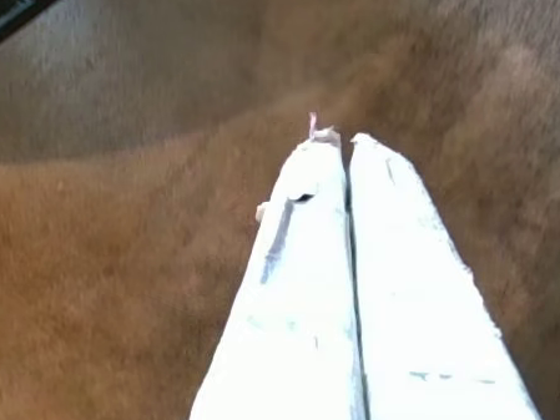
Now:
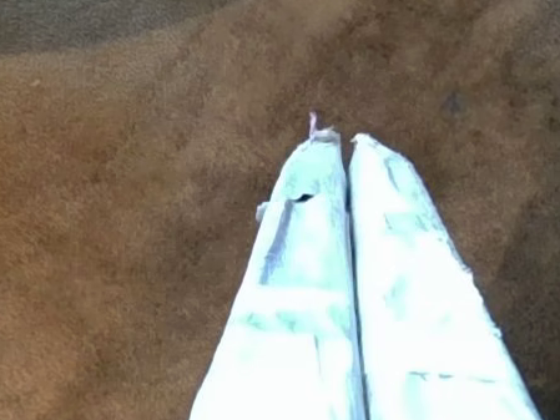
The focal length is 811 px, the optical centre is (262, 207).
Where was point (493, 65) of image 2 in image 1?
[462, 171]
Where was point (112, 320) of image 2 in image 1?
[119, 404]
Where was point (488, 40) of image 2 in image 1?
[457, 150]
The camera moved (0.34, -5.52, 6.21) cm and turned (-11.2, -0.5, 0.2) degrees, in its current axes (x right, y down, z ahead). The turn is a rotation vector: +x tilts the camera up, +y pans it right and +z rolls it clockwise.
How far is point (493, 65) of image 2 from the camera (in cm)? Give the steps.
Same point in image 1: (462, 171)
Lens distortion: small
Without the rotation = (462, 171) rotated by (11.2, 0.5, -0.2) degrees = (475, 8)
Shift in y = 8 - 65 = -57 px
Pixels from centre = 8 - 207 = -199 px
Depth = (focal length × move down - pixels from centre × move ahead) / shift = (811 × (-5.52) - (-199) × 6.21) / (-57) = (-4476.72 - (-1235.79)) / (-57) = -3240.93 / (-57) = 56.9 cm
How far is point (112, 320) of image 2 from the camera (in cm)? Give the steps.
Same point in image 1: (119, 404)
Lens distortion: small
Without the rotation = (119, 404) rotated by (11.2, 0.5, -0.2) degrees = (131, 242)
Shift in y = 242 - 320 = -78 px
Pixels from centre = 242 - 207 = 35 px
Depth = (focal length × move down - pixels from centre × move ahead) / shift = (811 × (-5.52) - 35 × 6.21) / (-78) = (-4476.72 - 217.35) / (-78) = -4694.07 / (-78) = 60.2 cm
